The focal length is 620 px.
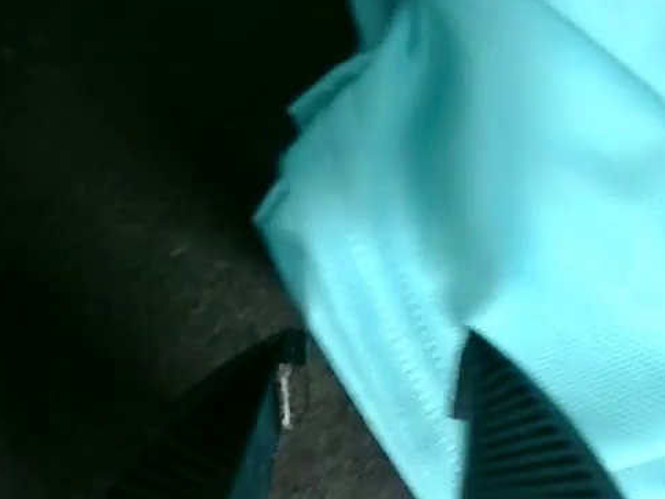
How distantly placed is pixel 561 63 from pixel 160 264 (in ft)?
0.313

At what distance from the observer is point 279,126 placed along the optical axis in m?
0.132

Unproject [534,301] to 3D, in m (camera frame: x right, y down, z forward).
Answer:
(0.047, 0.012, 0.145)

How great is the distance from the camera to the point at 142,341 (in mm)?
145

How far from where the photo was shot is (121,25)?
124mm

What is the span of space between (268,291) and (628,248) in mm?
82

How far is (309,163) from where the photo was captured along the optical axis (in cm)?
13.4

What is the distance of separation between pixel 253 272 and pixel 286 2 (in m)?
0.058

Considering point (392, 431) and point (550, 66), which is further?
point (392, 431)

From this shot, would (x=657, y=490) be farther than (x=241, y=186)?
Yes

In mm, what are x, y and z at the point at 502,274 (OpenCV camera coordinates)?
(39, 6, 141)

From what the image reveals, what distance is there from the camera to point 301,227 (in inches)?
5.44

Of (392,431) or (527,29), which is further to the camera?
(392,431)

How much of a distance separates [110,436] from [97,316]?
3.3 cm

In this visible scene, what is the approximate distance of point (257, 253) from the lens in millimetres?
140

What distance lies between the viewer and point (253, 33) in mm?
126

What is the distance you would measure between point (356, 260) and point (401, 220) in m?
0.014

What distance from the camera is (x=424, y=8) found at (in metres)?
0.124

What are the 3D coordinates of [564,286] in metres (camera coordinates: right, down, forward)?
(0.053, 0.009, 0.144)

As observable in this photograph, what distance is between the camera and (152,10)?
0.123 metres

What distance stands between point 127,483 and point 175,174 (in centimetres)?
6.8
